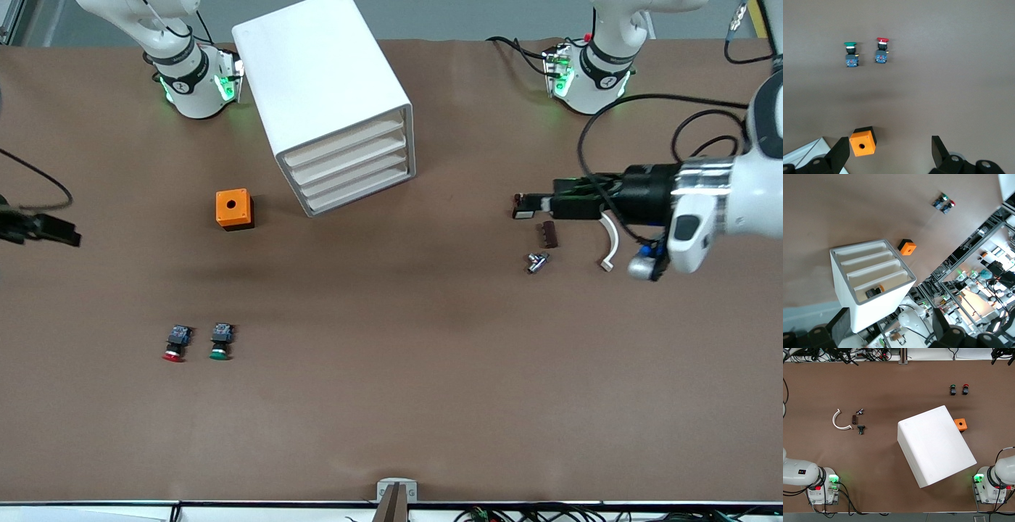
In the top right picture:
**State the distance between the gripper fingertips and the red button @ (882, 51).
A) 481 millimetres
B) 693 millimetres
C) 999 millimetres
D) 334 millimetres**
D) 334 millimetres

